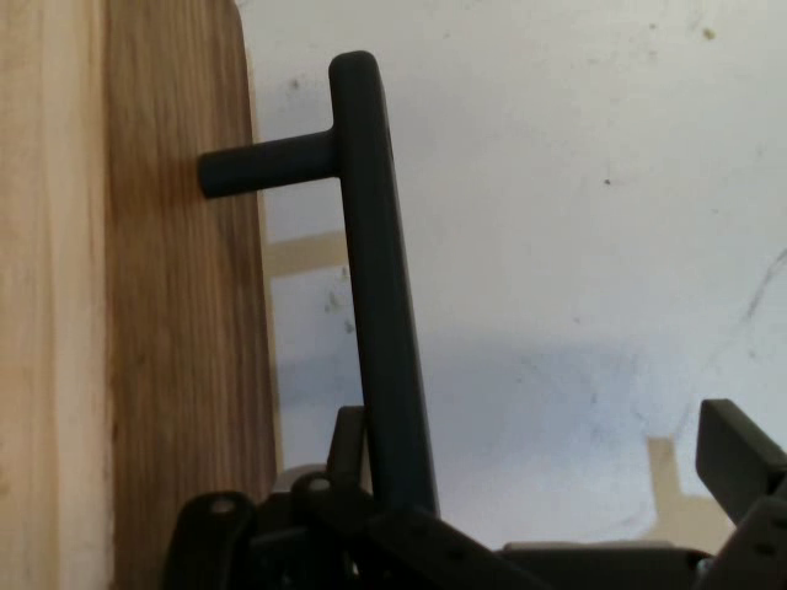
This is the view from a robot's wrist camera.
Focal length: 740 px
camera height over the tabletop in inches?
10 in
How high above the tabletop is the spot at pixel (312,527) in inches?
5 in
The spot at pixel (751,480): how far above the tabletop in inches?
4 in
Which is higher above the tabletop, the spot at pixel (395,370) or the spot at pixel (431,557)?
The spot at pixel (431,557)
